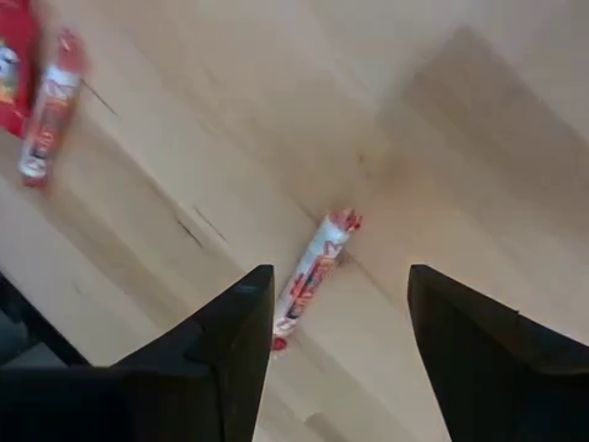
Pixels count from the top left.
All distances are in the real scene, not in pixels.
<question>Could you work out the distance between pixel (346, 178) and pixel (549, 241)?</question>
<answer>7.7 cm.</answer>
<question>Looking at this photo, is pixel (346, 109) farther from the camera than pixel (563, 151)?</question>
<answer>Yes.</answer>
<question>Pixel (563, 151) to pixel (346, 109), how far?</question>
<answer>7.6 cm.</answer>
